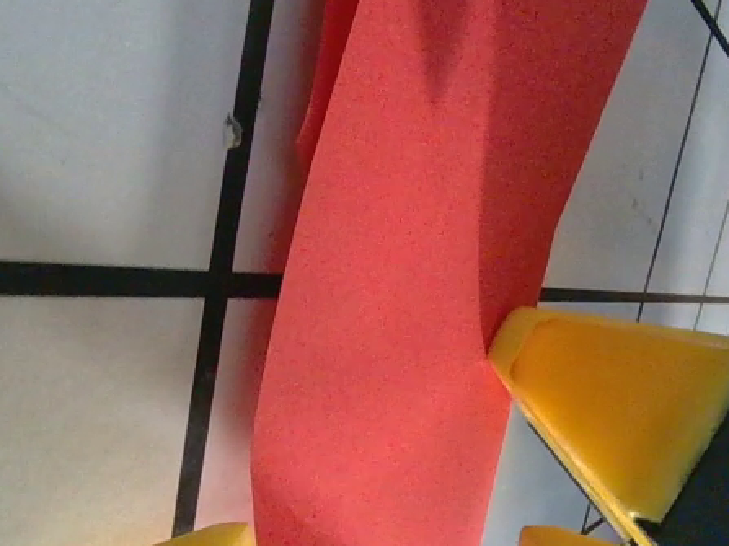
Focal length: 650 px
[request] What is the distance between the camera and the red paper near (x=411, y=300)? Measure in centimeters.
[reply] Roughly 12.2 cm.
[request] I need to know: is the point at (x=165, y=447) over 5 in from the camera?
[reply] no
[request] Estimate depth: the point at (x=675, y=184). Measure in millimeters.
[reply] Roughly 244 mm from the viewpoint.
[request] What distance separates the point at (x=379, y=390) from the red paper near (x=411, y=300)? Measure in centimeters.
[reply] roughly 1.8 cm
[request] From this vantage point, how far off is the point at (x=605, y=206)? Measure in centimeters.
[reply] 19.6 cm, roughly.
